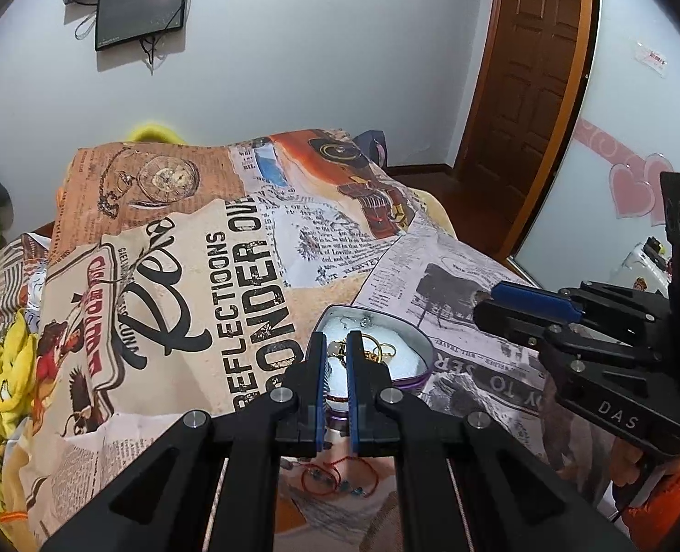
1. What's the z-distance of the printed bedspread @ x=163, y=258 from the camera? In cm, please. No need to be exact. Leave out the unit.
27
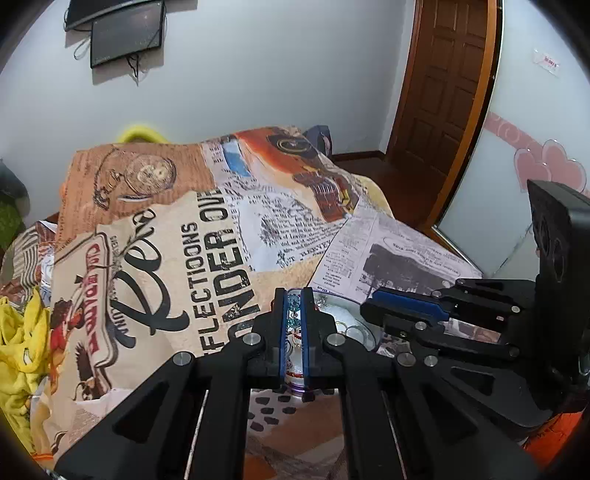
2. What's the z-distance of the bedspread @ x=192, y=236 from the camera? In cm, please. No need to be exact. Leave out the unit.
28
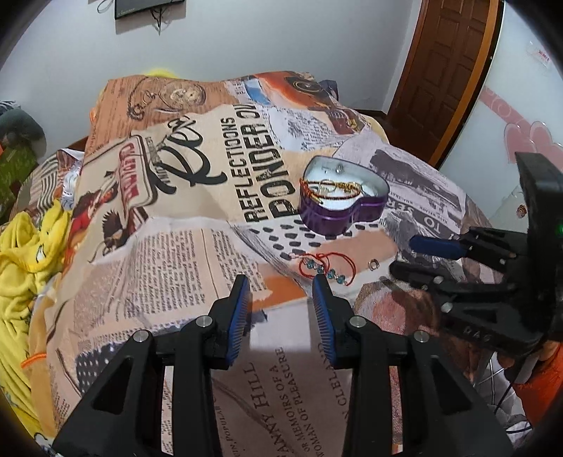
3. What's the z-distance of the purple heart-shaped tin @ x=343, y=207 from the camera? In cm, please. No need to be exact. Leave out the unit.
19
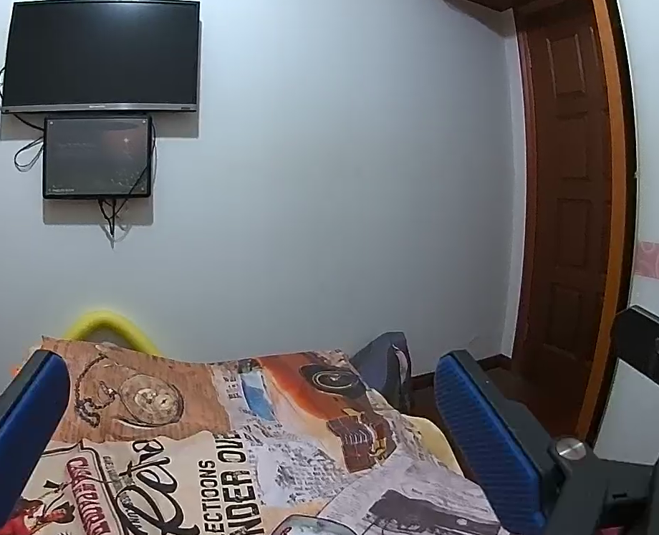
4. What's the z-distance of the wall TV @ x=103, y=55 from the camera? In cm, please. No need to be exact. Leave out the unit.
128
